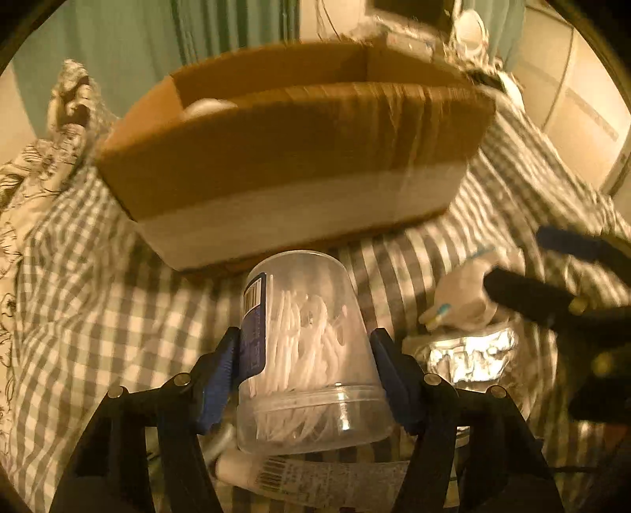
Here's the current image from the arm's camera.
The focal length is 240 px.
How far is point (466,155) from me, looking through this camera? A rough figure will do. Say it as you would aloud. -> One hundred thirteen millimetres.
distance camera point (221,388)
A rough figure will do. Say it as you would aloud. -> Seventy-seven millimetres.
depth of point (319,192)
A rough figure will do. Say it as you would aloud. -> One hundred fifteen millimetres.
Estimate, in the real 3D scene, the distance from point (418,288) to point (163,116). A rough figure will do. Say it as you would aloud. -> Two hundred twenty millimetres.
Give an estimate of the distance between point (475,221) and point (466,155). A rough figure will do. Say it as you would aloud. -> Ninety-one millimetres.
